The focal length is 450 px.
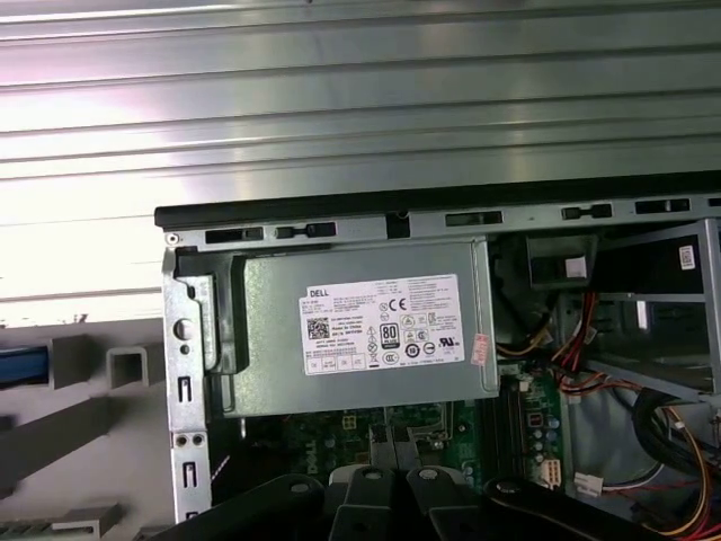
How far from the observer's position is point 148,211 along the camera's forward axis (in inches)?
14.74

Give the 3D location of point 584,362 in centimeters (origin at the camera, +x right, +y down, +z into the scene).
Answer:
(16.6, 6.4, 32.9)

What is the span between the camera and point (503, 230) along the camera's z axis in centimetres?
20.9

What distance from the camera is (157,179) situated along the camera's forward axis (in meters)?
0.38

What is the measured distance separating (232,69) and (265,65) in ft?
0.09

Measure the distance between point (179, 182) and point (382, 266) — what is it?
0.790ft

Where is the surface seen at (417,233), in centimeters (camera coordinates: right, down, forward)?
(2.7, -2.0, 20.8)

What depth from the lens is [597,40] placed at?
387mm

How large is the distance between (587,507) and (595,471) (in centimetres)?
33.1

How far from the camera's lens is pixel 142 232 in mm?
374

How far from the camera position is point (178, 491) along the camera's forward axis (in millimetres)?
195

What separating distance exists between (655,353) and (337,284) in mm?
277

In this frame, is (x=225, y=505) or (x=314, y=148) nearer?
(x=225, y=505)

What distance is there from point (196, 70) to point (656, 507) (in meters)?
0.53

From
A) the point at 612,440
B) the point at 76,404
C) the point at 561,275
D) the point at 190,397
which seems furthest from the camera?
the point at 612,440

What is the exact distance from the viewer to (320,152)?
37.9 cm

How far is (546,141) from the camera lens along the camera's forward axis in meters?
0.38

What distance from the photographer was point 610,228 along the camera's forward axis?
220 millimetres

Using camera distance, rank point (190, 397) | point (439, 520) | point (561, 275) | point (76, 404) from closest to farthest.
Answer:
point (439, 520) < point (190, 397) < point (561, 275) < point (76, 404)

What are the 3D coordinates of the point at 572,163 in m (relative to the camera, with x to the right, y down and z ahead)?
(0.184, -0.097, 0.383)

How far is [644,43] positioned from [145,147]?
44.4 cm

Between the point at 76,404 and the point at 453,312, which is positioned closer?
the point at 453,312

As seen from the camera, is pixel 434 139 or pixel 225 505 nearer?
pixel 225 505
